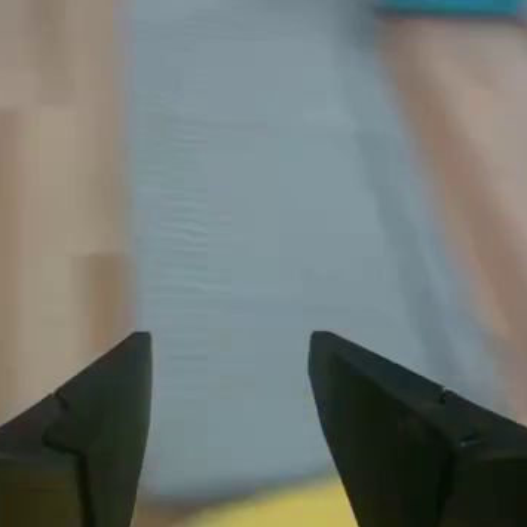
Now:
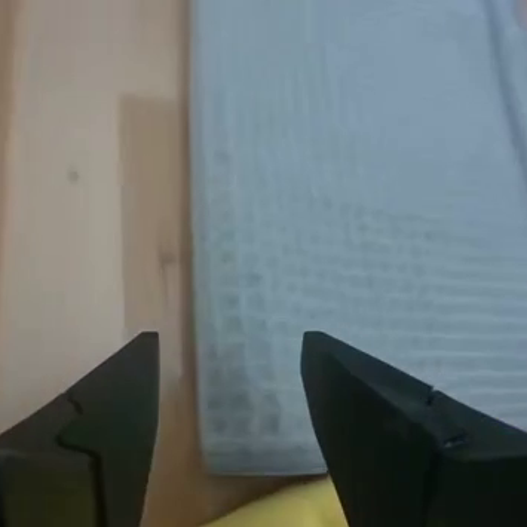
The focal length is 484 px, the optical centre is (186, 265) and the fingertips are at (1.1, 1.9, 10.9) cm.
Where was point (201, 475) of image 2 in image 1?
[153, 497]
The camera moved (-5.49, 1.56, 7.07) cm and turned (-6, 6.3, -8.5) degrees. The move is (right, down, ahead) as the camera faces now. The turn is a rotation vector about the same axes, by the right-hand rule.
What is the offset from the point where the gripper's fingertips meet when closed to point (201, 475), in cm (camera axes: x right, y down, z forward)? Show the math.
In image 1: (153, 497)
Lens distortion: small
Corrected for the turn = (153, 497) rotated by (6, -6.3, 8.5) degrees = (72, 430)
Disparity in x = 72 - 201 = -129 px
Pixels from centre = 72 - 186 = -114 px
Depth = (focal length × move right - pixels from centre × move ahead) / disparity = (484 × (-5.49) - (-114) × 7.07) / (-129) = (-2657.16 - (-805.98)) / (-129) = -1851.18 / (-129) = 14.4 cm
Right of the camera = (x - centre x) × depth / focal length = (201 - 186) × 14.4 / 484 = 0.4 cm
Down from the camera = (y - centre y) × depth / focal length = (475 - 265) × 14.4 / 484 = 6.2 cm
Offset = (right, down, depth) - fingertips = (0.4, 6.2, 14.4) - (1.1, 1.9, 10.9) = (-0.7, 4.3, 3.5) cm
Would closing now pinch that exact spot? no
